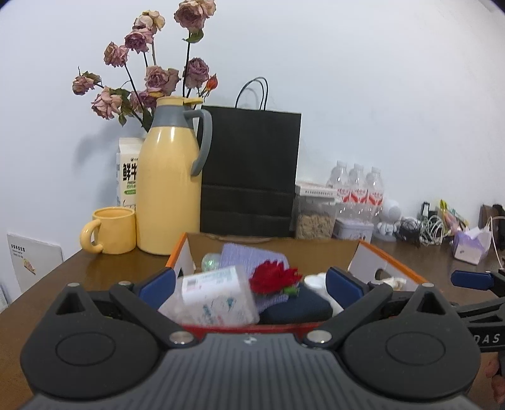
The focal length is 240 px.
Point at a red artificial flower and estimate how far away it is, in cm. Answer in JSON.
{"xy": [270, 278], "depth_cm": 24.1}
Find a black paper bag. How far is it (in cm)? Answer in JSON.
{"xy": [249, 170], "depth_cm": 56.7}
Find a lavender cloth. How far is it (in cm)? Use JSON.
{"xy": [234, 254], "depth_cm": 33.8}
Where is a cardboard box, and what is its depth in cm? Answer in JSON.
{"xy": [360, 258], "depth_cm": 40.1}
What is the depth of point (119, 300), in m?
0.074
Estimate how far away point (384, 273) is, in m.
0.329
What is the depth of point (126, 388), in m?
0.036
